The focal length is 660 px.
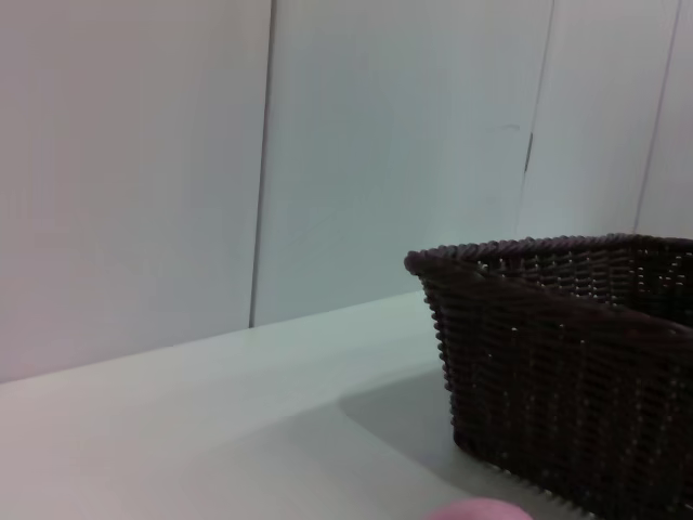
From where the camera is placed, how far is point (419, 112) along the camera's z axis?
60.5 cm

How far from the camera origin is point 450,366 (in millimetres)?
392

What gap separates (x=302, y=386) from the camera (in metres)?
0.477

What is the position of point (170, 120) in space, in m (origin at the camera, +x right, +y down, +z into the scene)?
(-0.114, -0.096, 0.447)

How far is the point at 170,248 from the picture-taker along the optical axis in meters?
0.478

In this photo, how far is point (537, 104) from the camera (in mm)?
732

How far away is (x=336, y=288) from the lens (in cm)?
60.9

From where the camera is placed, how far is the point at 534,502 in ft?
1.231

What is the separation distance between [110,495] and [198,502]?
44 mm

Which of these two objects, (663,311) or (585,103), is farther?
(585,103)

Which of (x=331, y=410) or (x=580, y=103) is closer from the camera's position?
(x=331, y=410)

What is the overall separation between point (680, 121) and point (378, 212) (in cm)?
66.2

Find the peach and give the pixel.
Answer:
[476,509]

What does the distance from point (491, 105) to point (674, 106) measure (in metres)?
0.474

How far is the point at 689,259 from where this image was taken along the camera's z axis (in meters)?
0.540

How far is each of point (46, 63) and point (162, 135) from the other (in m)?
0.086

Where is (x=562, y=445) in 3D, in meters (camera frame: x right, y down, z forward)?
(0.121, 0.099, 0.361)

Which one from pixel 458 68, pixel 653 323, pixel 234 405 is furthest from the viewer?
pixel 458 68
